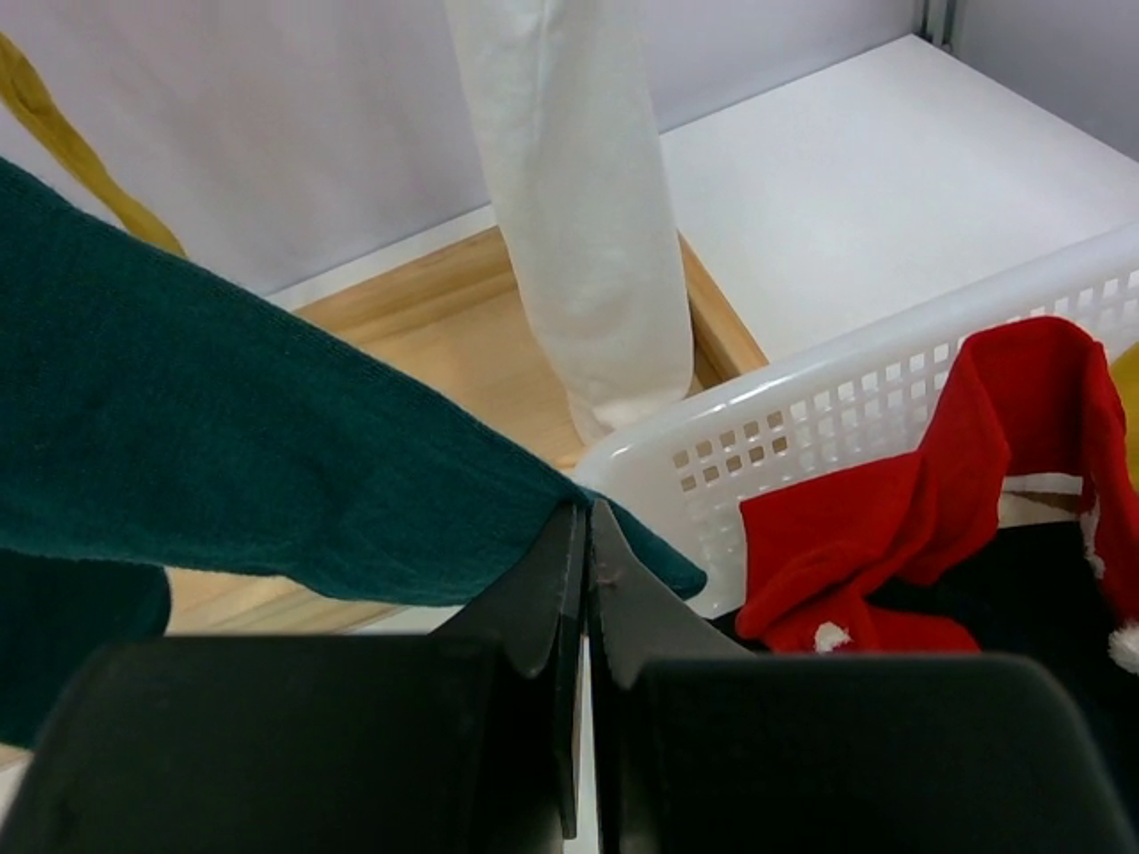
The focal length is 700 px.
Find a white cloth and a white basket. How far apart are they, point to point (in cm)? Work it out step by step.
White cloth: at (552, 72), depth: about 20.5 cm
White basket: at (848, 401), depth: about 28.3 cm
Gap across the image: about 15.1 cm
Depth gap = 28.3 - 20.5 = 7.8 cm
Total distance = sqrt(gap across the image^2 + depth gap^2) = sqrt(15.1^2 + 7.8^2) = 17.0 cm
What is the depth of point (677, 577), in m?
0.15
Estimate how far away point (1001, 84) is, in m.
0.57
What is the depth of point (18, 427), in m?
0.12
